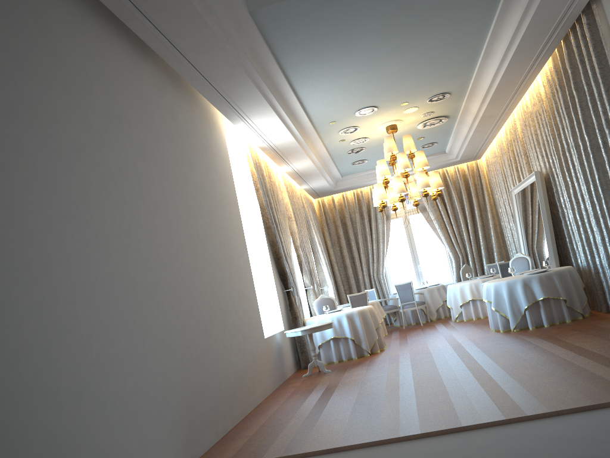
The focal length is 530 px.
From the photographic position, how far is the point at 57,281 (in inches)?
135

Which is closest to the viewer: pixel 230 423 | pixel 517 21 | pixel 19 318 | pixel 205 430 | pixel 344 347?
pixel 19 318

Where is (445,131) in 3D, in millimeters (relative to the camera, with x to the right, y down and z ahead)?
(3282, -2269, 12307)

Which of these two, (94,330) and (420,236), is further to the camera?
(420,236)

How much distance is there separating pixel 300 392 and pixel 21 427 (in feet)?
15.5

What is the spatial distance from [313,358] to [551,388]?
14.7 feet

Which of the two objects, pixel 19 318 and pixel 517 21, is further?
pixel 517 21

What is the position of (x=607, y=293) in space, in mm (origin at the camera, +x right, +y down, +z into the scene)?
(4781, 1011, 8338)

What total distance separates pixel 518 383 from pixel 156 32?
16.1 ft

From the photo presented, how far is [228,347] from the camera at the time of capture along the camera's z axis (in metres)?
6.31

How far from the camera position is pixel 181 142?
6.33 meters

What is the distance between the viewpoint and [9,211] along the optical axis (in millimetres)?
3153

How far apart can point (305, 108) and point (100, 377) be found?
6.21 meters

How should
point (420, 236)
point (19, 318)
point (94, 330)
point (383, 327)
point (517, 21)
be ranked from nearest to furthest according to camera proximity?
point (19, 318), point (94, 330), point (517, 21), point (383, 327), point (420, 236)

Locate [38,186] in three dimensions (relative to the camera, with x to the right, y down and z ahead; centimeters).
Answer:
(-175, -28, 347)

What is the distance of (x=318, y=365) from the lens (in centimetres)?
858

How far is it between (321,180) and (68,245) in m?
10.2

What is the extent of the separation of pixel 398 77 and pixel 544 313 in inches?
174

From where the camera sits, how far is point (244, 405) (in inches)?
252

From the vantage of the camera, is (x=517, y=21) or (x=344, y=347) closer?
(x=517, y=21)

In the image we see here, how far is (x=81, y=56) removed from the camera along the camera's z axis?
14.5ft

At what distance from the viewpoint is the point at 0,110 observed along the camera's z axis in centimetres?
328

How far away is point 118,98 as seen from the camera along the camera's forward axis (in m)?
4.93
